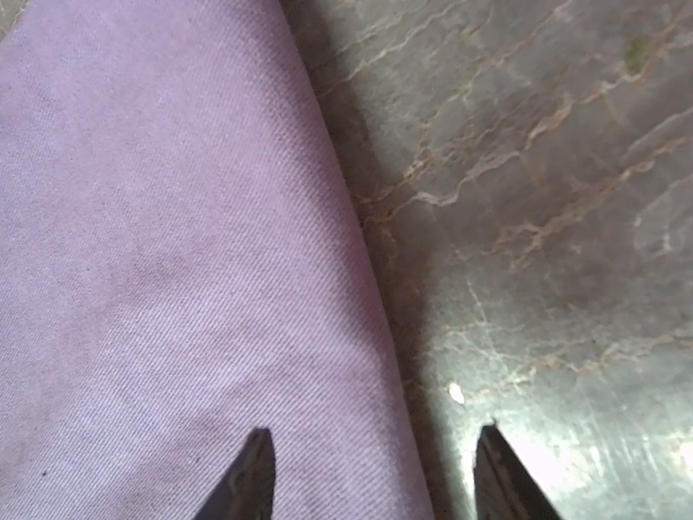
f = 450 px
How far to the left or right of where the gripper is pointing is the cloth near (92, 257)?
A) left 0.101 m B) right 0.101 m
A)
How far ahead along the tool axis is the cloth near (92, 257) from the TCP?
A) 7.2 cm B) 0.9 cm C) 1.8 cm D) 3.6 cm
A)
